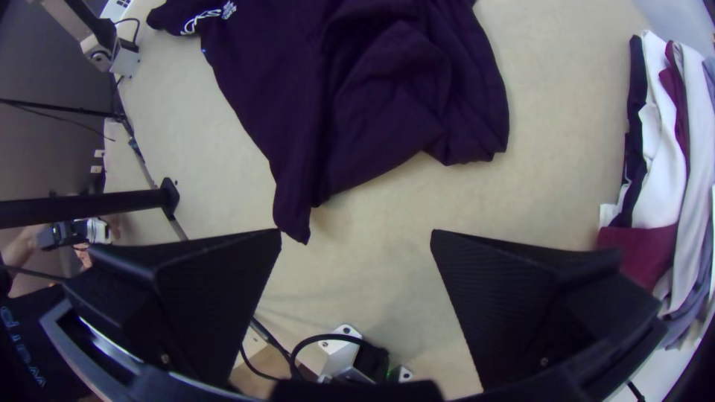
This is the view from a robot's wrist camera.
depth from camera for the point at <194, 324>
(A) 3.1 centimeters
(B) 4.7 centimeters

B

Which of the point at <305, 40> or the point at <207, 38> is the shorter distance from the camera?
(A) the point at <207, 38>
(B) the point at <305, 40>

B

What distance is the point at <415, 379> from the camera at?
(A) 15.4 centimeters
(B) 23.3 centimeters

B

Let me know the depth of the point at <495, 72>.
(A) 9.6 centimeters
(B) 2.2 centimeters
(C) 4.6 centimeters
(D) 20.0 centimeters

D

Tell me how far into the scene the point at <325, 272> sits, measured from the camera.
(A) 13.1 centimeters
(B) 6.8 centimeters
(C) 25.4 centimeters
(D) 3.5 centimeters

C

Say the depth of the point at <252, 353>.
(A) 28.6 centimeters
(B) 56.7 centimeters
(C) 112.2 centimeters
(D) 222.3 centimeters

A

